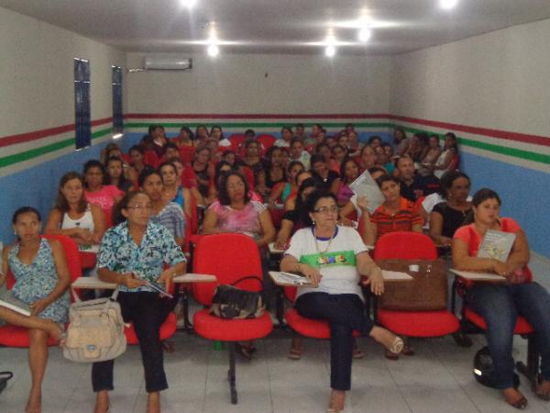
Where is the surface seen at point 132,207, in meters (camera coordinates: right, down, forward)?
(-0.85, 0.01, 4.50)

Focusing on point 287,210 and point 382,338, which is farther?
point 287,210

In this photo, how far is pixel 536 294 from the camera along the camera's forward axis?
4.48 metres

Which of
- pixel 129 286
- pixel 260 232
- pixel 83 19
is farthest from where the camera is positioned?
pixel 83 19

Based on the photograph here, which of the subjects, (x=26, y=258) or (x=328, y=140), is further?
(x=328, y=140)

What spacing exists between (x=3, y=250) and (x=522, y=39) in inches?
274

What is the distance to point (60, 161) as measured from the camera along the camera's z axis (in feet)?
32.1

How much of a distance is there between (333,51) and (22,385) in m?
11.7

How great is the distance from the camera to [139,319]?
167 inches

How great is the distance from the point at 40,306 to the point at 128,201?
79cm

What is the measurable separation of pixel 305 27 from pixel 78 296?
19.9 ft

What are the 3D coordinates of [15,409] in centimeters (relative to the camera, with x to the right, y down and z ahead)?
(-144, 113, 421)

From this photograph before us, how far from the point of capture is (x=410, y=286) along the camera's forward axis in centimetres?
459

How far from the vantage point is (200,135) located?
47.4 ft

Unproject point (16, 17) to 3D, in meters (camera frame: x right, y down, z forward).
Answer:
(-2.70, -1.96, 7.91)

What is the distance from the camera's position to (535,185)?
341 inches

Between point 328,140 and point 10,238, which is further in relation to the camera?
point 328,140

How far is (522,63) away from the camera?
30.4ft

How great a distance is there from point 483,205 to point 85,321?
8.24 ft

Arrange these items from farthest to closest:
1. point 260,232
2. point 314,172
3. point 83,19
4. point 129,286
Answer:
point 83,19
point 314,172
point 260,232
point 129,286

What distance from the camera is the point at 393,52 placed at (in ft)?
50.5

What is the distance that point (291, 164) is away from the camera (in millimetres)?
7512

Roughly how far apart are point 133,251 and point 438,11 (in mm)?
4747
